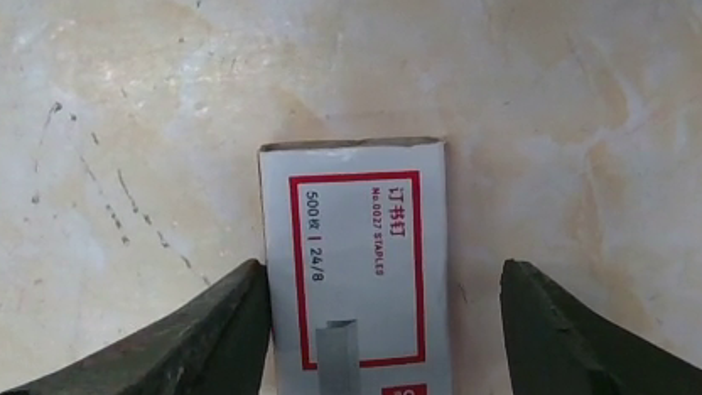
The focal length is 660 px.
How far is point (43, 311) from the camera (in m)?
0.150
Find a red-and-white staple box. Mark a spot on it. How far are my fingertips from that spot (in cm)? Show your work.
Where the fingertips would meet: at (389, 274), depth ≈ 14.9 cm
Red-and-white staple box: at (361, 289), depth ≈ 14.0 cm
Ahead = object depth - fingertip depth = 14.0 - 14.9 = -0.9 cm
Right of the fingertips ≈ -0.6 cm
Down from the fingertips ≈ 0.2 cm
Distance = √(ahead² + right² + down²) = √((-0.9)² + (-0.6)² + 0.2²) = 1.1 cm
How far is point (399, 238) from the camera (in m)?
0.139
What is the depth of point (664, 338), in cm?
16.0
